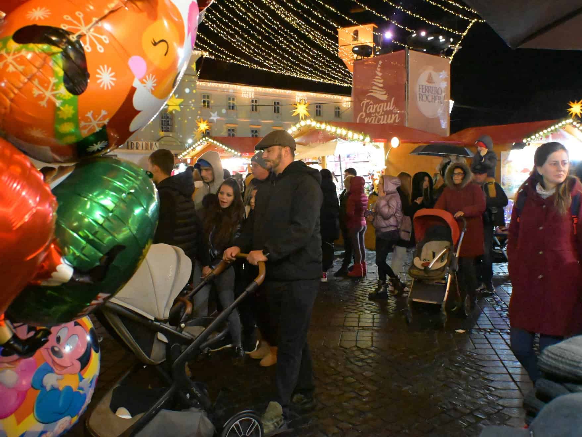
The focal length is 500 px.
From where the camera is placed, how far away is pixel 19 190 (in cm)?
118

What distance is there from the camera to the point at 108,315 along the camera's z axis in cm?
281

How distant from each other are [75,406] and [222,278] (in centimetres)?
312

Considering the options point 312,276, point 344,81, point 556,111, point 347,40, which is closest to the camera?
point 312,276

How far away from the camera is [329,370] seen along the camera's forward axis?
15.7 feet

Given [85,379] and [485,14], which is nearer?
[85,379]

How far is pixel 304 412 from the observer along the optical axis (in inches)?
154

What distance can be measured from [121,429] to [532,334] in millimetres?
2722

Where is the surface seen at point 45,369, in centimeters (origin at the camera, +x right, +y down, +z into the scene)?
(-99, 61, 202)

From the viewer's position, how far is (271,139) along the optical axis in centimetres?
387

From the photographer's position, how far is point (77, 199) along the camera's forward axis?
59.3 inches

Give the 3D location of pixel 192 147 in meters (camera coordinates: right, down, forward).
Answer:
(-4.15, -2.99, 21.22)

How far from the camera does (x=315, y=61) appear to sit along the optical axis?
75.9 ft

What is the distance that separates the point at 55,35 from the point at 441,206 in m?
5.92

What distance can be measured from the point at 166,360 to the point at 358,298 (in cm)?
479

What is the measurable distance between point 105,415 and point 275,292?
1375mm

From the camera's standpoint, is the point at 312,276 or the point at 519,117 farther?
the point at 519,117

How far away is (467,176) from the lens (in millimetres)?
6595

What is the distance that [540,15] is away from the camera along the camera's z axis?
333 cm

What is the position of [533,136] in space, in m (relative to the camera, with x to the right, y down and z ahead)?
(5.72, -1.92, 11.88)

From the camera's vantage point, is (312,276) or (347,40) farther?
(347,40)

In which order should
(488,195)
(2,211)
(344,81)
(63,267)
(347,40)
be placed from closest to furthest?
(2,211) → (63,267) → (488,195) → (347,40) → (344,81)

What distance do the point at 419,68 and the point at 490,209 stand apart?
5.75 m
